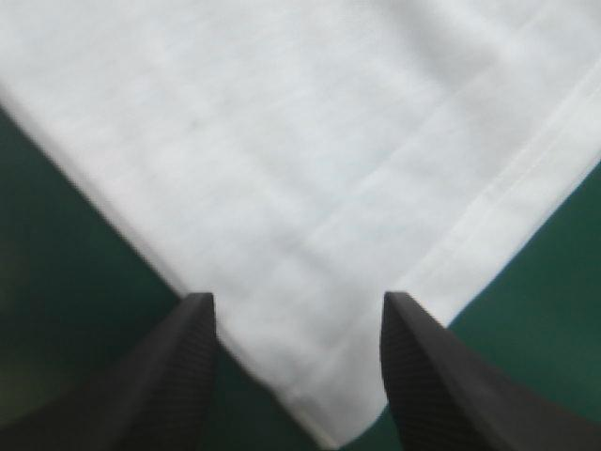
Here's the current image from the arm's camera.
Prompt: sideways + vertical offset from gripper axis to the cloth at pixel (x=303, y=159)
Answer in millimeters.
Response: Right 1 mm, then up 37 mm.

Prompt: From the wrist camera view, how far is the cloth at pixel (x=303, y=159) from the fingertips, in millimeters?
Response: 45 mm.

